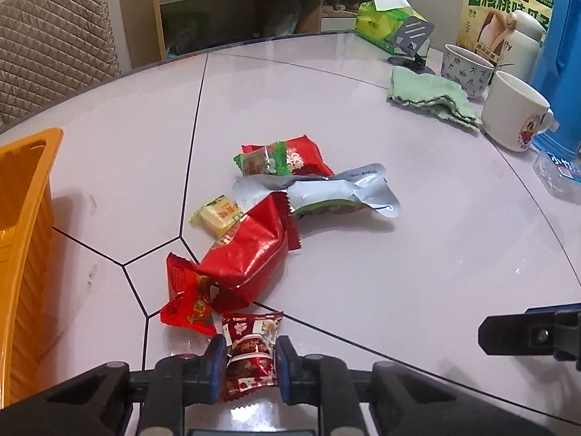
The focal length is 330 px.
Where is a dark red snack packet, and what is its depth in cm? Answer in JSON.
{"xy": [242, 261], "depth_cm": 16.7}
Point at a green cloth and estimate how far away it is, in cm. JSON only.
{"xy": [441, 97], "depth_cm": 31.2}
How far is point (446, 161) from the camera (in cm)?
28.3
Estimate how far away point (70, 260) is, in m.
0.213
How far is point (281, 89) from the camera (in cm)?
35.9
